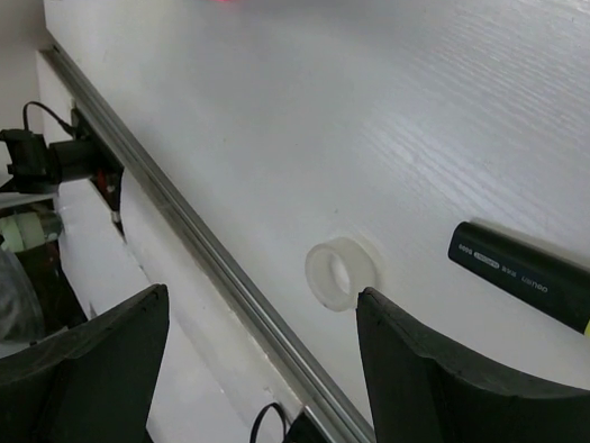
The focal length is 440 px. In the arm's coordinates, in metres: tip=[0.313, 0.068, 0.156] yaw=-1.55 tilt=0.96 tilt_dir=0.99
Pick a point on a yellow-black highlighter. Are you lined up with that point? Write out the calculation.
Yellow-black highlighter: pixel (538, 288)
Where the gripper would land if it went straight down: (475, 209)
Gap right in the image ~ 0.044 m
Gap up in the image ~ -0.024 m
Image right, in the arm's axes = (cos(yaw), sin(yaw)) = (cos(-1.55), sin(-1.55)) = (0.021, -1.000)
Image up, in the arm's axes = (-sin(yaw), cos(yaw)) = (1.000, 0.021)
Move = gap right * image right + gap up * image up = 0.044 * (0.021, -1.000) + (-0.024) * (1.000, 0.021) = (-0.023, -0.045) m
Goal = tip + move = (0.313, 0.068) + (-0.023, -0.045) = (0.290, 0.023) m
Distance to move = sqrt((-0.023)**2 + (-0.045)**2) = 0.051 m
Lined up (within 0.02 m)? 0.051 >= 0.02, so no
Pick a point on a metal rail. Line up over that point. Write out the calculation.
Metal rail: pixel (214, 264)
Where the gripper would land if it went straight down: (475, 209)
Gap right in the image ~ -0.283 m
Gap up in the image ~ -0.139 m
Image right, in the arm's axes = (cos(yaw), sin(yaw)) = (cos(-1.55), sin(-1.55)) = (0.021, -1.000)
Image up, in the arm's axes = (-sin(yaw), cos(yaw)) = (1.000, 0.021)
Move = gap right * image right + gap up * image up = -0.283 * (0.021, -1.000) + (-0.139) * (1.000, 0.021) = (-0.145, 0.280) m
Goal = tip + move = (0.313, 0.068) + (-0.145, 0.280) = (0.168, 0.348) m
Distance to move = sqrt((-0.145)**2 + 0.280**2) = 0.315 m
Lined up before the move (within 0.02 m)? 0.315 >= 0.02, so no
